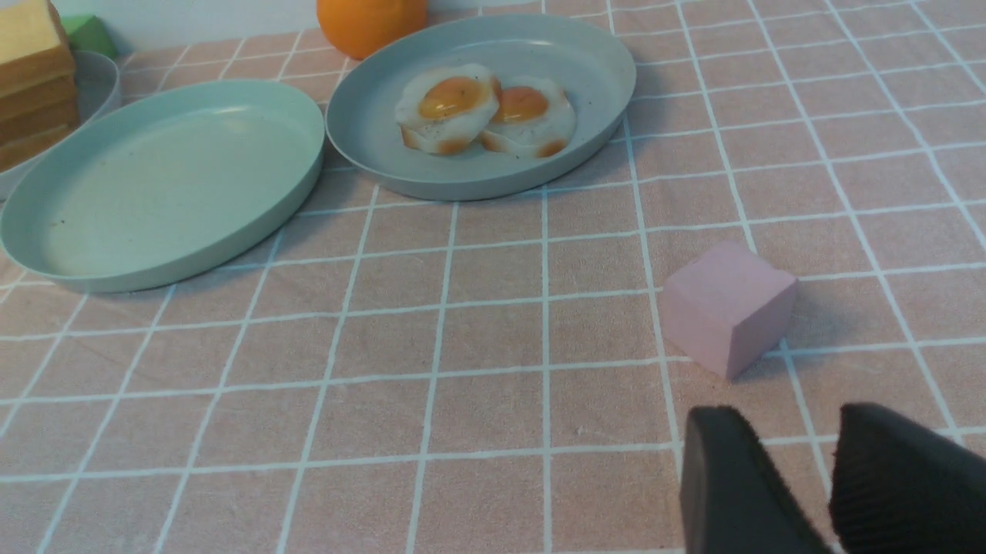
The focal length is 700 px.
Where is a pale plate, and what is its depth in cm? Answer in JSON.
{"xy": [559, 48], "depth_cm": 46.7}
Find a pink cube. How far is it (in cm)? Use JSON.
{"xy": [727, 297], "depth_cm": 25.6}
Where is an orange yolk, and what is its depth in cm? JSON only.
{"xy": [521, 98], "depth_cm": 41.8}
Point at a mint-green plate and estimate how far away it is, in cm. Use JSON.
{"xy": [176, 181], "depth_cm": 42.7}
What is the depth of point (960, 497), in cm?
8.3
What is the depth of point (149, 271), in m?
0.346
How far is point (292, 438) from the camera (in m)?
0.284
